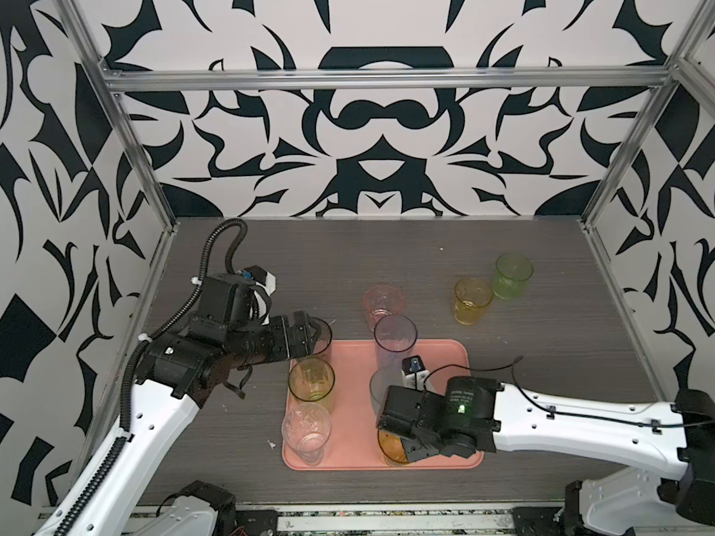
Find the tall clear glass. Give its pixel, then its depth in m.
(307, 433), 0.848 m
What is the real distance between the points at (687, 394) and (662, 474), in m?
0.083
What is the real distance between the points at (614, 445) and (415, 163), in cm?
85.0
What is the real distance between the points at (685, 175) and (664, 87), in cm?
20.2
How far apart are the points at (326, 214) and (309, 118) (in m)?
0.310
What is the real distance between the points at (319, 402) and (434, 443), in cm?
25.2
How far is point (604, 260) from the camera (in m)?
1.222
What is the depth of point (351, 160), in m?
1.147
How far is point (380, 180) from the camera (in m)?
1.199
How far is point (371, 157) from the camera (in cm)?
114.9
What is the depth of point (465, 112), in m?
1.046
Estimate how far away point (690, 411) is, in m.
0.437
